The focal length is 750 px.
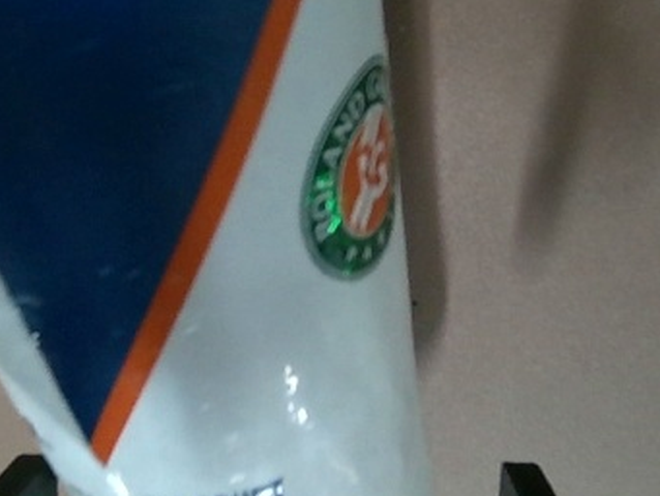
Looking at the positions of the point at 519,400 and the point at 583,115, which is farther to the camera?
the point at 519,400

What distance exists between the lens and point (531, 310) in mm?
185

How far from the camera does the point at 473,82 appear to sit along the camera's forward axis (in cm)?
14.7

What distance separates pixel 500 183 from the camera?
0.531ft

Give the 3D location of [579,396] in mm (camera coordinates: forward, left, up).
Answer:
(204, -67, -40)

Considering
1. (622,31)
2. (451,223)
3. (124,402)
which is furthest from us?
(451,223)

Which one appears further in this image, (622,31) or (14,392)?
(622,31)

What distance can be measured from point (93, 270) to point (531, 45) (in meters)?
0.09

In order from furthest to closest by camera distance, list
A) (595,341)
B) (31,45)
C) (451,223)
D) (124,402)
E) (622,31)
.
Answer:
(595,341) → (451,223) → (622,31) → (124,402) → (31,45)

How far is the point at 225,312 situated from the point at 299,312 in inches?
0.44

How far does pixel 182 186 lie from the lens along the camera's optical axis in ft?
0.30

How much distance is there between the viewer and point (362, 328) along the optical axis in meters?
0.12

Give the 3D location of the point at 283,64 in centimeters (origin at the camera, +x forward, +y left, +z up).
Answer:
(9.0, 0.6, 2.2)

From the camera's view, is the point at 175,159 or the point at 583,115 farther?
the point at 583,115

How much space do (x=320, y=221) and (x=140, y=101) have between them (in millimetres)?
30

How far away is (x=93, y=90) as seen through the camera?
83 mm

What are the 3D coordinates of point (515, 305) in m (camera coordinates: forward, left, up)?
(0.185, -0.045, -0.014)

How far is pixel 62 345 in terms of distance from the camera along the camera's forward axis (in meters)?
0.10

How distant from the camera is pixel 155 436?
109 millimetres

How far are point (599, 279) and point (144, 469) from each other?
4.52 inches

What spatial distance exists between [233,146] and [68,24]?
0.02m

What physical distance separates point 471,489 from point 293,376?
145mm

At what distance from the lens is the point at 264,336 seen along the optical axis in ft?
0.34
